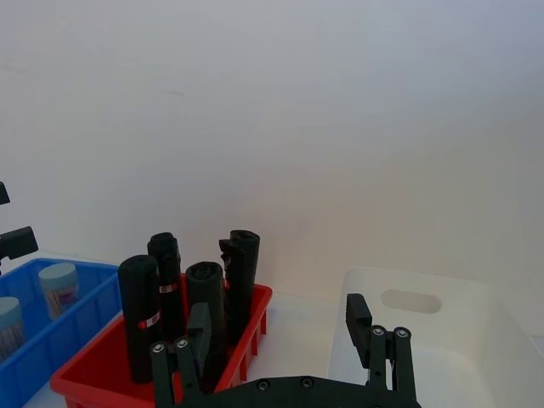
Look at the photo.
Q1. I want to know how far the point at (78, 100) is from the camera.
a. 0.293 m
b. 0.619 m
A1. b.

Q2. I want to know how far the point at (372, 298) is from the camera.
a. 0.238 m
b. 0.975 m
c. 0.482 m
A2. c.

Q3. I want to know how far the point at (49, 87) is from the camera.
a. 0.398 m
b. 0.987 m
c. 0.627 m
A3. c.

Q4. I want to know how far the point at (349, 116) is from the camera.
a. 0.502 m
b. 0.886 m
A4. a.

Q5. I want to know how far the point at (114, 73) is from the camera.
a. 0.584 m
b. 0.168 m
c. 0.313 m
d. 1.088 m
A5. a.

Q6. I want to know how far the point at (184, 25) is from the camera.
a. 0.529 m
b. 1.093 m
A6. a.

